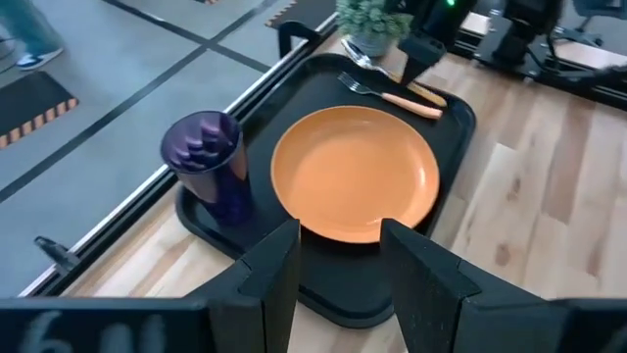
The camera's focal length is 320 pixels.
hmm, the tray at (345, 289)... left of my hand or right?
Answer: right
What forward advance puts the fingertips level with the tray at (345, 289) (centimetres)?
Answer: 24.6
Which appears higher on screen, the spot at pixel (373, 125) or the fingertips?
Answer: the spot at pixel (373, 125)
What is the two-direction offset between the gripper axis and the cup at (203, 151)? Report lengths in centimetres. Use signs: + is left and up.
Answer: (14.7, -4.4)
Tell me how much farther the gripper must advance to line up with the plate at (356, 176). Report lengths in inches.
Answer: 15.3
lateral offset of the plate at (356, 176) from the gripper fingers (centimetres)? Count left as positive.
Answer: -5.3
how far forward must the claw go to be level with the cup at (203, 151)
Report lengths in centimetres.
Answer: 27.4
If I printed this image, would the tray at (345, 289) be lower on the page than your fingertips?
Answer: yes
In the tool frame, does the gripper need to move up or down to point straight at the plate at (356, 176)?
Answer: down
